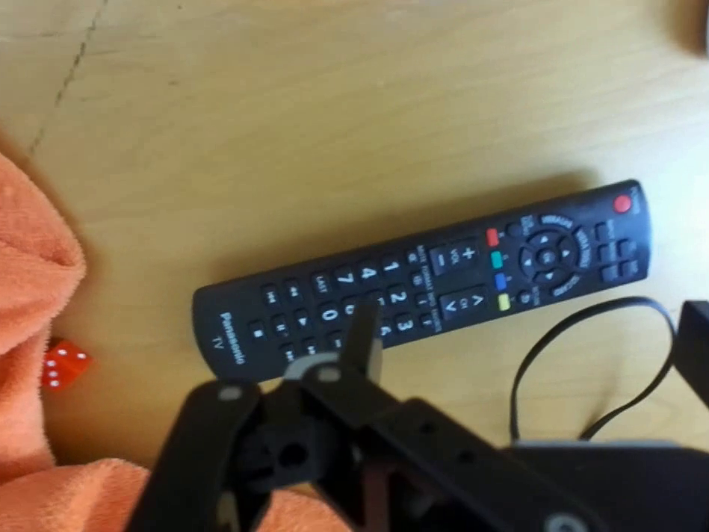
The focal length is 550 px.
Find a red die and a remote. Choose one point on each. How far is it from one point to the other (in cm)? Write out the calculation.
Red die: pixel (66, 364), depth ≈ 25.1 cm
Remote: pixel (456, 252), depth ≈ 24.2 cm
Difference in the image plane ≈ 18.5 cm
Depth difference = 25.1 − 24.2 = 0.9 cm
Total distance = √(difference in the image plane² + depth difference²) = √(18.5² + 0.9²) = 18.5 cm
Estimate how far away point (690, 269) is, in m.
0.297
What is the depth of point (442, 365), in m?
0.289
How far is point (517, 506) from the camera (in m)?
0.072
